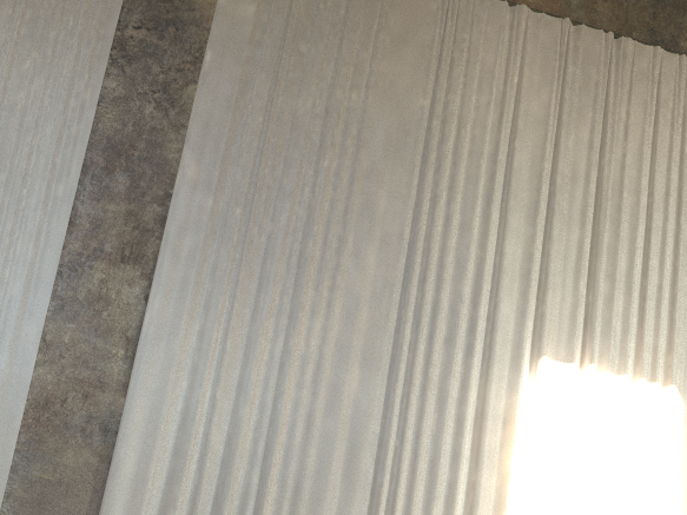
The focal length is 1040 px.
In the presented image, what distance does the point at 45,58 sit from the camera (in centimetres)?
1091

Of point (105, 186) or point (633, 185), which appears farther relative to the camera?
point (633, 185)

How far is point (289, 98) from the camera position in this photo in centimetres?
1146

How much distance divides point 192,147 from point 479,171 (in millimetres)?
3170

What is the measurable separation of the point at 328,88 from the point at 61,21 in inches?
112

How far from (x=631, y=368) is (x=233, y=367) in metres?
4.46

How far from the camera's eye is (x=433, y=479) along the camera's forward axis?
34.2ft

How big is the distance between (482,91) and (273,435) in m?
4.72

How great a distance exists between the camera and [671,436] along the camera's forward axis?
440 inches

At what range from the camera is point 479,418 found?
10.8 meters

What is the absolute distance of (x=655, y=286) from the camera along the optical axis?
38.7 feet

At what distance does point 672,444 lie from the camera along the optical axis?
36.6ft

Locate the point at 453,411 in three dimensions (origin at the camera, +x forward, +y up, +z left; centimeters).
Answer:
(1074, -162, -115)

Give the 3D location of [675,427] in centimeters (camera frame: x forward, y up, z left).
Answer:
(1128, -188, -370)

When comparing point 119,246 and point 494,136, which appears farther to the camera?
point 494,136

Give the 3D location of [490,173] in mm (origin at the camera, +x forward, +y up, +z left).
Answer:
(11760, 933, -1663)

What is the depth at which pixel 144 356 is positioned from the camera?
1013 cm

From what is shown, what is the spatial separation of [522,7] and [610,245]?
9.93ft

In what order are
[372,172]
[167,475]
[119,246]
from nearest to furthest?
[167,475], [119,246], [372,172]

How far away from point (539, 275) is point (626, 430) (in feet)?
6.46

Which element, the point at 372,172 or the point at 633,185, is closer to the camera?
the point at 372,172

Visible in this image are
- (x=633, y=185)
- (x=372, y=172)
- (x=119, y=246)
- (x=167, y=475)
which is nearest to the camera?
(x=167, y=475)

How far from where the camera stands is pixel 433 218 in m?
11.4
